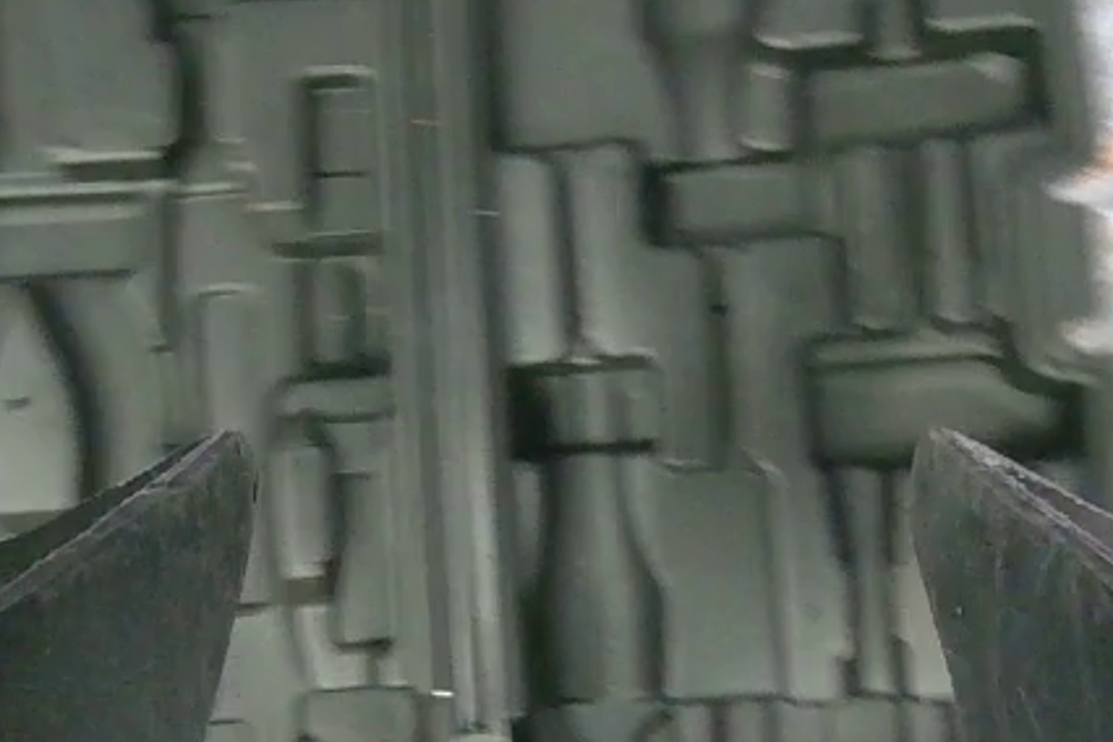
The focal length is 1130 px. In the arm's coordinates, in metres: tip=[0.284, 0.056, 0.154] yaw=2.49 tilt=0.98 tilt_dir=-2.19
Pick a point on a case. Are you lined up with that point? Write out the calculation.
Case: pixel (516, 192)
Going straight down, the gripper lands at: (613, 445)
Error right in the image ≈ -0.024 m
Error up in the image ≈ 0.062 m
Image right, in the arm's axes = (cos(yaw), sin(yaw)) = (cos(2.49), sin(2.49)) = (-0.795, 0.606)
Image up, in the arm's axes = (-sin(yaw), cos(yaw)) = (-0.606, -0.795)
Move = error right · image right + error up · image up = -0.024 · (-0.795, 0.606) + 0.062 · (-0.606, -0.795) = (-0.018, -0.064) m
Target = tip + move = (0.284, 0.056) + (-0.018, -0.064) = (0.266, -0.008) m
Distance to move = √((-0.018)² + (-0.064)²) = 0.066 m
Lined up (within 0.02 m)? 0.066 ≥ 0.02, so no
